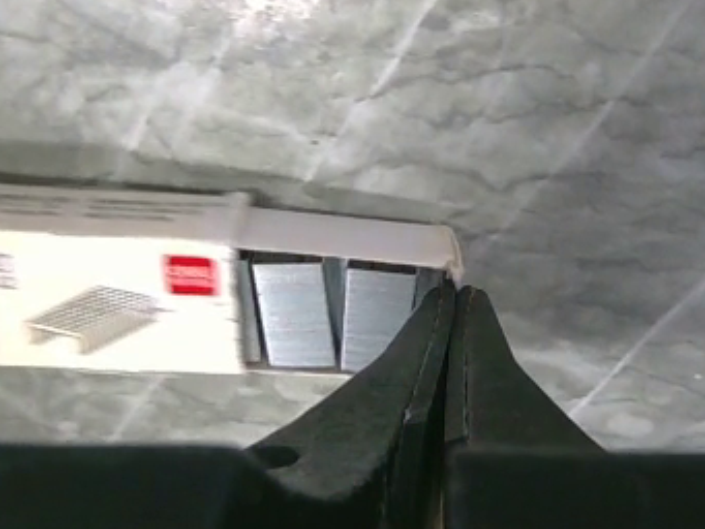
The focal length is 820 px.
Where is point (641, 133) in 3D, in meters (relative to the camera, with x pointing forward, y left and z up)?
(0.134, -0.050, 0.023)

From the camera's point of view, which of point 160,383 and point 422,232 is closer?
point 422,232

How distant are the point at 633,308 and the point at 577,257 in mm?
17

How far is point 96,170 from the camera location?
15.5 cm

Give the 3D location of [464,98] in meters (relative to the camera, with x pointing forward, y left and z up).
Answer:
(0.136, -0.019, 0.028)

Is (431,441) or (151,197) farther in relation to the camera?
(151,197)

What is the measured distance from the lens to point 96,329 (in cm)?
15.4

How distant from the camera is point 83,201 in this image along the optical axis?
15.0 cm

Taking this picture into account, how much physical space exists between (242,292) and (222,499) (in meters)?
0.116

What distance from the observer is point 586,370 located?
165 mm

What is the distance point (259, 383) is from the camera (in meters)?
0.179

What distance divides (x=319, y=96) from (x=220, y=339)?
48mm

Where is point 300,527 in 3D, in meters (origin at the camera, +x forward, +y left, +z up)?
(0.045, 0.003, -0.014)

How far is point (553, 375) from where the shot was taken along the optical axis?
16.7cm

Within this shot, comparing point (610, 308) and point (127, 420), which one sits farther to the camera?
point (127, 420)

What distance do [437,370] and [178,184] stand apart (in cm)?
7.2

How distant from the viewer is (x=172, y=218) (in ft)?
0.481

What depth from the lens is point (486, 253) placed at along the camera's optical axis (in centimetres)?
15.2

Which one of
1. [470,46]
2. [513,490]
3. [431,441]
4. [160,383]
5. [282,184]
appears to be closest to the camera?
[513,490]

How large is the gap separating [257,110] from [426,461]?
0.083 m

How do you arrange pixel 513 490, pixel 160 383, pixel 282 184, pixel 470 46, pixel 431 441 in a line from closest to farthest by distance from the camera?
pixel 513 490, pixel 431 441, pixel 470 46, pixel 282 184, pixel 160 383

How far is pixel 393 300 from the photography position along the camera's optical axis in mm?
150
